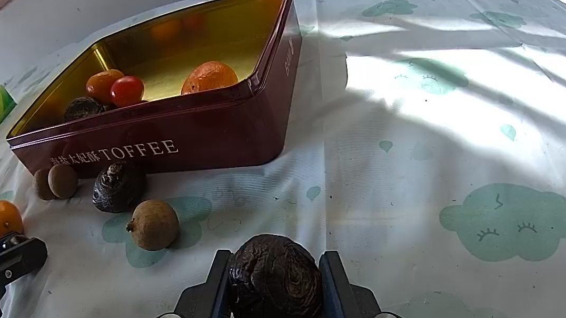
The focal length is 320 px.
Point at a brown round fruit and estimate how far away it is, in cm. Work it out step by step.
Pixel: (154, 225)
Edges: (140, 203), (167, 247)
Apparent size = √((167 − 140)² + (247 − 203)²) = 52 px
Real size ≈ 2.5 cm
Depth = focal length × real size ÷ apparent size = 320 × 2.5 ÷ 52 = 15.4 cm
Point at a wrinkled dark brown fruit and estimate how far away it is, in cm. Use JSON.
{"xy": [84, 106], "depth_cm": 24.7}
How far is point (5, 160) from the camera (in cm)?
29.2
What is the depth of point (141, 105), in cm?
15.9
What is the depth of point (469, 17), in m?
0.254
